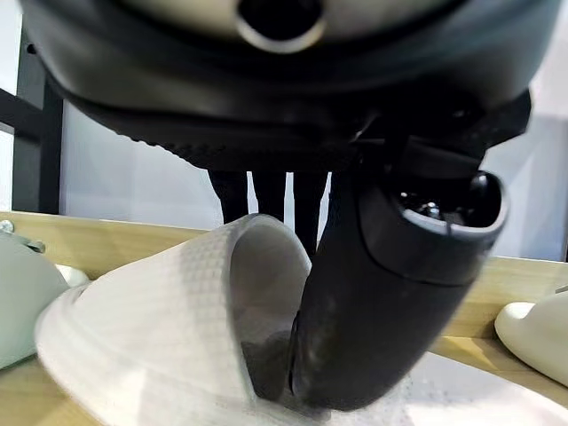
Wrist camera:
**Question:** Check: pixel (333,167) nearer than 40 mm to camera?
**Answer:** no

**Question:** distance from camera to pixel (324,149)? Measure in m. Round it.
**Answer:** 0.06 m

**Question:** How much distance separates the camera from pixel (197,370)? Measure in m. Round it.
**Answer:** 0.08 m

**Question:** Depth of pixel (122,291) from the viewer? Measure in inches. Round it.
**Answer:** 4 in

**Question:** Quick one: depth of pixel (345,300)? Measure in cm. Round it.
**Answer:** 6 cm

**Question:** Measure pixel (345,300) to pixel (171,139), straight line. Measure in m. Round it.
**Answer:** 0.06 m

